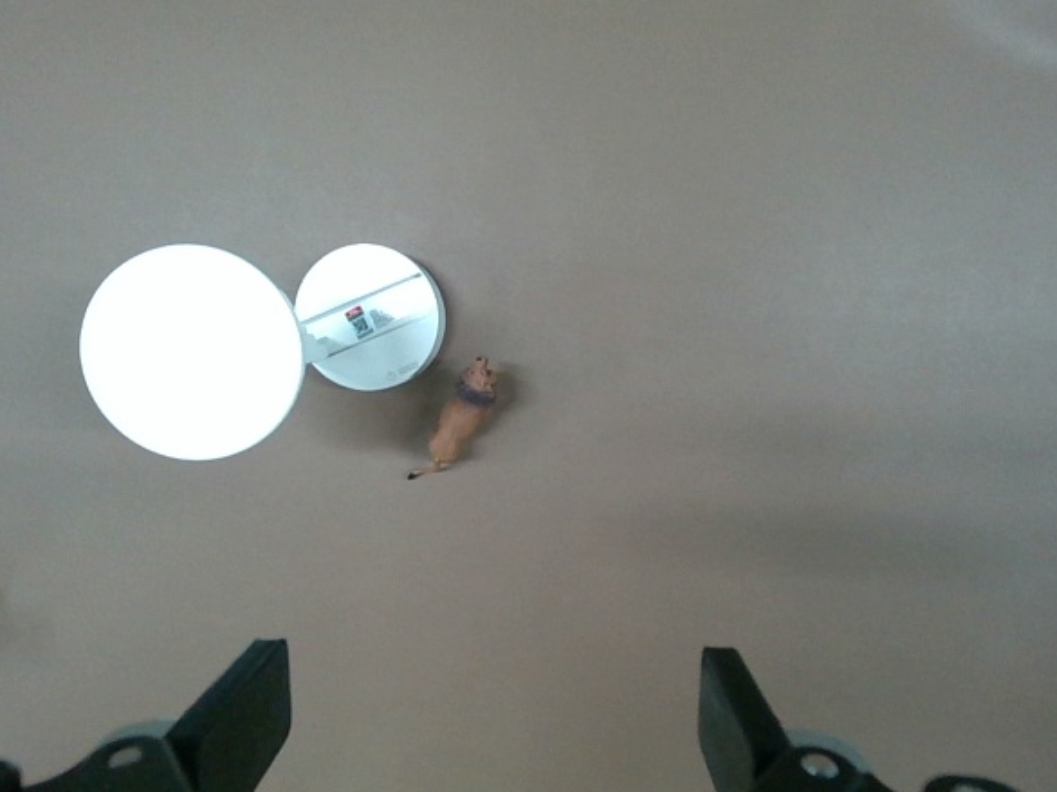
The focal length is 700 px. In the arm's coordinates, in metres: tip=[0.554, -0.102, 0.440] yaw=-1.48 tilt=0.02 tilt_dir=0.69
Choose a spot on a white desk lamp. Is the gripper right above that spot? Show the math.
White desk lamp: pixel (199, 350)
Spot straight below the gripper: (535, 458)
Error right in the image ≈ -0.178 m
Error up in the image ≈ 0.089 m
Image right, in the arm's axes = (cos(yaw), sin(yaw)) = (cos(-1.48), sin(-1.48)) = (0.091, -0.996)
Image up, in the arm's axes = (-sin(yaw), cos(yaw)) = (0.996, 0.091)
Move = error right × image right + error up × image up = -0.178 × (0.091, -0.996) + 0.089 × (0.996, 0.091) = (0.072, 0.185) m
Target = tip + move = (0.554, -0.102) + (0.072, 0.185) = (0.626, 0.083) m
Length of the move = √(0.072² + 0.185²) = 0.199 m
Lined up (within 0.02 m)? 0.199 ≥ 0.02, so no
